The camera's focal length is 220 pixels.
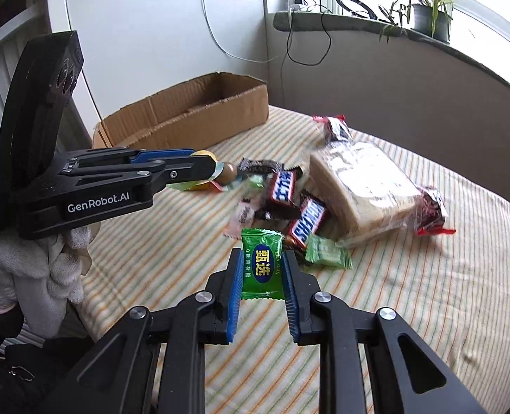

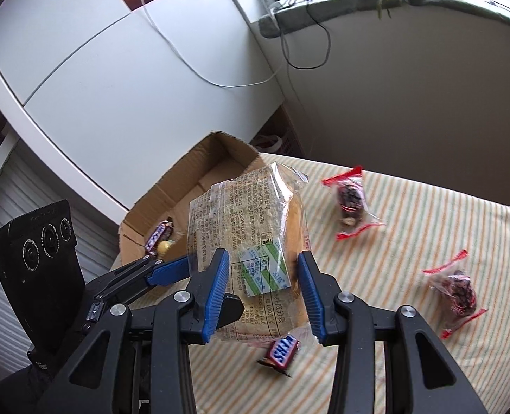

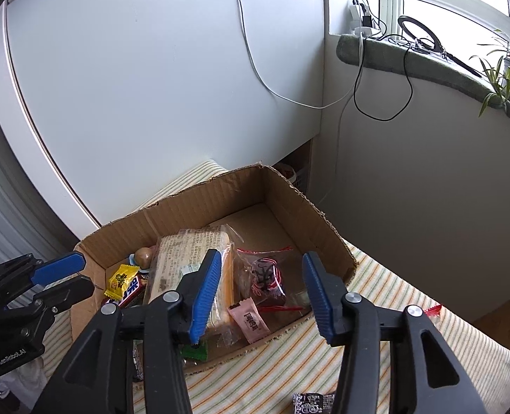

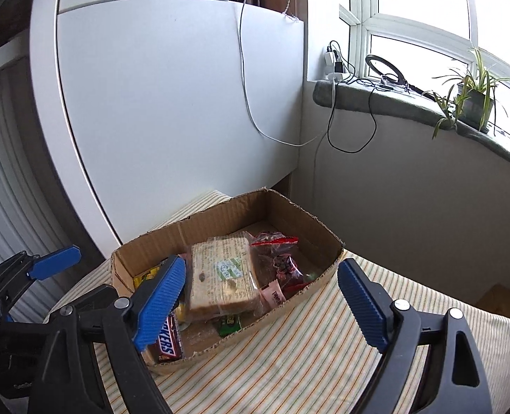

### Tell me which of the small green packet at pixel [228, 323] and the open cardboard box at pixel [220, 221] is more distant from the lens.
open cardboard box

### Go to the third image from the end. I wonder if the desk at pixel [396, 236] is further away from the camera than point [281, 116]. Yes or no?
no

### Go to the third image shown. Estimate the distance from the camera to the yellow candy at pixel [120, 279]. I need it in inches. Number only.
7.4

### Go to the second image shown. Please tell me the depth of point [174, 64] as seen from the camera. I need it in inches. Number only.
16.2

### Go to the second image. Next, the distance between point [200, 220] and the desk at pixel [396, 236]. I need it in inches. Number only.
7.7

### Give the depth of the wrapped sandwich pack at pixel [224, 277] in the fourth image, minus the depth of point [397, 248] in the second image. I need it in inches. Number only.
2.1

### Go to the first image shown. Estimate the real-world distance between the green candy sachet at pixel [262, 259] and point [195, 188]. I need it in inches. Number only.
6.1

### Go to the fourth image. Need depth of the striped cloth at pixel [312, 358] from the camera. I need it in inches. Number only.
7.6

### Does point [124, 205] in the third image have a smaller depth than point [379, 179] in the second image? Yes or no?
no

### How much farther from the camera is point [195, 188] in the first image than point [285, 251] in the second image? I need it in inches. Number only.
5.1

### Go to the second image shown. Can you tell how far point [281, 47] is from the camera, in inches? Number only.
20.7

